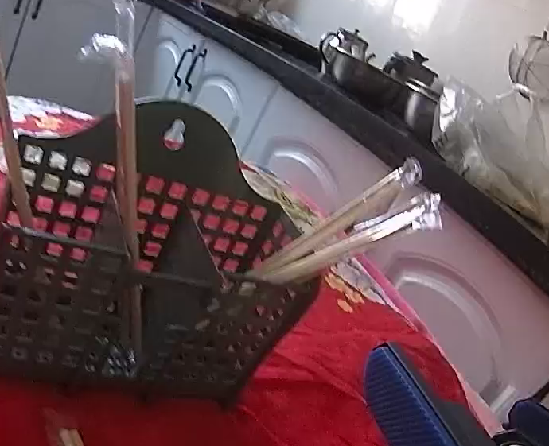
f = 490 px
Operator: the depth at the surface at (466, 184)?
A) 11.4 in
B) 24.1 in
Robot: B)
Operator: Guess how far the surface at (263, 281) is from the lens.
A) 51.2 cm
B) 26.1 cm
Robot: B)
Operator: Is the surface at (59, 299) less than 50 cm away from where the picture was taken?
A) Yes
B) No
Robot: A)
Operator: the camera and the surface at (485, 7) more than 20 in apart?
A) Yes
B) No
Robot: A)
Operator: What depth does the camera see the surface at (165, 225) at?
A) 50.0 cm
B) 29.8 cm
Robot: B)
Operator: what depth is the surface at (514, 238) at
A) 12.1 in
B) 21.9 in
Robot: B)
